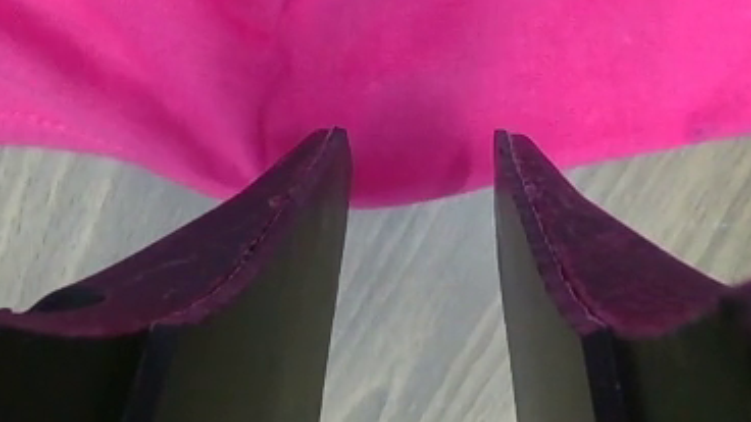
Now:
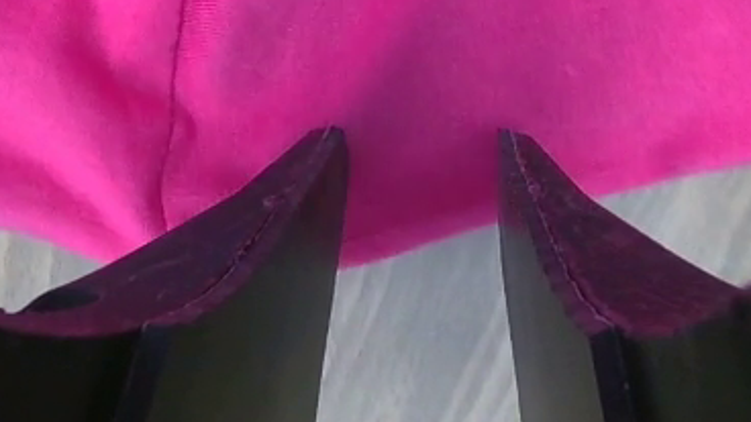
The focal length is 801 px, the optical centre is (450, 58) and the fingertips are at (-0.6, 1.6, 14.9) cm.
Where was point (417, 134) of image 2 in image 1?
[490, 86]
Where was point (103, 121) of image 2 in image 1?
[221, 44]
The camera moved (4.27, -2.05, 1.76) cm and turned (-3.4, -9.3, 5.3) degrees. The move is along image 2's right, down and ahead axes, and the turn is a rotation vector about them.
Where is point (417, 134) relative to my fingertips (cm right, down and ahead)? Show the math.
Match in image 1: (490, 86)
Lens distortion: small
Without the rotation = (490, 86) rotated by (3.4, 9.3, -5.3) degrees = (623, 28)
Disparity in x = 623 - 417 = 206 px
Pixels from centre = 623 - 450 = 173 px
Depth = (focal length × move right - pixels from centre × move ahead) / disparity = (801 × 4.27 - 173 × 1.76) / 206 = (3420.27 - 304.48) / 206 = 3115.79 / 206 = 15.1 cm
Right of the camera = (x - centre x) × depth / focal length = (417 - 450) × 15.1 / 801 = -0.6 cm
Down from the camera = (y - centre y) × depth / focal length = (134 - 58) × 15.1 / 801 = 1.4 cm
From the fingertips = (right, down, depth) - fingertips = (-0.6, 1.4, 15.1) - (-0.6, 1.6, 14.9) = (0.0, -0.2, 0.2) cm
Between the fingers? yes
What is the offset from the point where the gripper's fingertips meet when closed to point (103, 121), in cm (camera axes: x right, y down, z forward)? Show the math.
Match in image 1: (221, 44)
Lens distortion: small
Without the rotation = (221, 44) rotated by (3.4, 9.3, -5.3) degrees = (354, 12)
Disparity in x = 354 - 103 = 251 px
Pixels from centre = 354 - 450 = -96 px
Depth = (focal length × move right - pixels from centre × move ahead) / disparity = (801 × 4.27 - (-96) × 1.76) / 251 = (3420.27 - (-168.96)) / 251 = 3589.23 / 251 = 14.3 cm
Right of the camera = (x - centre x) × depth / focal length = (103 - 450) × 14.3 / 801 = -6.2 cm
Down from the camera = (y - centre y) × depth / focal length = (121 - 58) × 14.3 / 801 = 1.1 cm
From the fingertips = (right, down, depth) - fingertips = (-6.2, 1.1, 14.3) - (-0.6, 1.6, 14.9) = (-5.6, -0.5, -0.6) cm
Between the fingers? no
